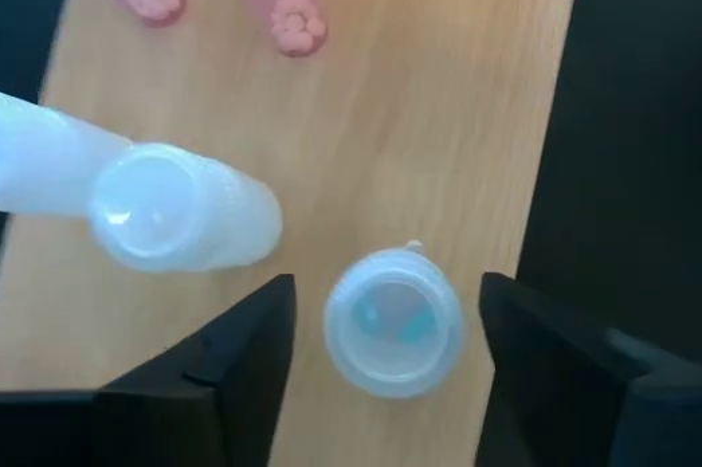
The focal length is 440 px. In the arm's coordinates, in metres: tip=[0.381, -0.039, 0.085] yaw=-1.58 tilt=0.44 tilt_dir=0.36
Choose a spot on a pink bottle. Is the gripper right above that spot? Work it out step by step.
Pink bottle: pixel (283, 3)
Spot straight below the gripper: (410, 283)
Offset right in the picture ≈ -0.048 m
Offset up in the picture ≈ 0.107 m
Picture right, in the arm's axes = (cos(yaw), sin(yaw)) = (cos(-1.58), sin(-1.58)) = (-0.009, -1.000)
Picture up, in the arm's axes = (-sin(yaw), cos(yaw)) = (1.000, -0.009)
Move = offset right × picture right + offset up × picture up = -0.048 × (-0.009, -1.000) + 0.107 × (1.000, -0.009) = (0.107, 0.047) m
Goal = tip + move = (0.381, -0.039) + (0.107, 0.047) = (0.488, 0.008) m
Length of the move = √(0.107² + 0.047²) = 0.117 m
Lined up (within 0.02 m)? 0.117 ≥ 0.02, so no
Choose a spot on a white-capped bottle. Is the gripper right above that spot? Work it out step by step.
White-capped bottle: pixel (20, 156)
Spot straight below the gripper: (410, 283)
Offset right in the picture ≈ -0.103 m
Offset up in the picture ≈ 0.038 m
Picture right, in the arm's axes = (cos(yaw), sin(yaw)) = (cos(-1.58), sin(-1.58)) = (-0.009, -1.000)
Picture up, in the arm's axes = (-sin(yaw), cos(yaw)) = (1.000, -0.009)
Move = offset right × picture right + offset up × picture up = -0.103 × (-0.009, -1.000) + 0.038 × (1.000, -0.009) = (0.039, 0.103) m
Goal = tip + move = (0.381, -0.039) + (0.039, 0.103) = (0.420, 0.064) m
Length of the move = √(0.039² + 0.103²) = 0.110 m
Lined up (within 0.02 m)? 0.110 ≥ 0.02, so no
